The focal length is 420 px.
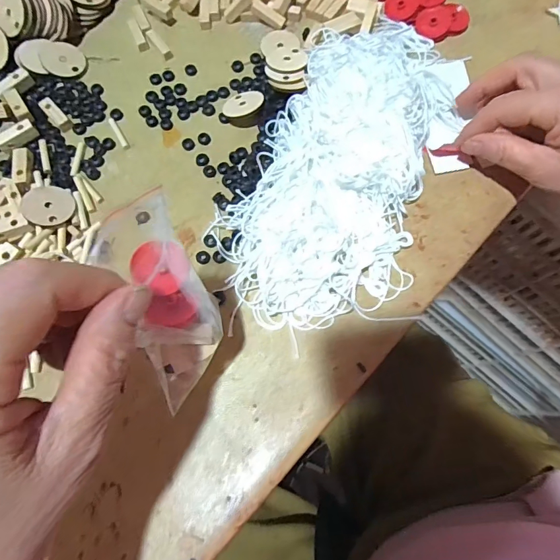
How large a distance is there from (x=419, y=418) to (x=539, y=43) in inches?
13.77

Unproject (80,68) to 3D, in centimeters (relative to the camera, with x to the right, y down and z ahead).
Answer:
(-17.1, -18.2, 35.7)

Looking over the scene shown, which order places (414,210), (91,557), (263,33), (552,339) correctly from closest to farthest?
(91,557)
(414,210)
(263,33)
(552,339)

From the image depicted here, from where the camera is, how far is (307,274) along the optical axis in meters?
0.285

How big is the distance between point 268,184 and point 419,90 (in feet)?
0.430

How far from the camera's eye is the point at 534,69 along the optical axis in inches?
10.77

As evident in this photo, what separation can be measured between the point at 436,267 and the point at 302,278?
9.9cm

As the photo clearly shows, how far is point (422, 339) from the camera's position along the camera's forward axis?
0.400 metres

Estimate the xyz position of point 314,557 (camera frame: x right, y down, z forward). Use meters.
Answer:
(0.032, 0.256, 0.384)

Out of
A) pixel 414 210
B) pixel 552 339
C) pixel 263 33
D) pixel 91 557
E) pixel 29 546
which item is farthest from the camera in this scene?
pixel 552 339

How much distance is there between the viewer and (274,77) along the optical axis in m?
0.331

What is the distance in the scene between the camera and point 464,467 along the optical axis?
377 mm

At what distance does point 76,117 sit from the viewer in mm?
342

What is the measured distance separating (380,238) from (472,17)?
0.238 metres

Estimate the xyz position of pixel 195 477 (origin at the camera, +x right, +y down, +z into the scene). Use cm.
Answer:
(-5.3, 12.4, 26.0)

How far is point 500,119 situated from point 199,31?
265mm

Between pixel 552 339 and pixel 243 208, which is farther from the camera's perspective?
pixel 552 339

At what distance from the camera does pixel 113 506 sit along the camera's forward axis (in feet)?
0.839

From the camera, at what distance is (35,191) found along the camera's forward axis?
30.8cm

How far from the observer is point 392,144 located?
298 millimetres

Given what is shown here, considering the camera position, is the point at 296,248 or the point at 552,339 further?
the point at 552,339

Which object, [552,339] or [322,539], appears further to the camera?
[552,339]

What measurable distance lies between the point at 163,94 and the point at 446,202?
0.247 m
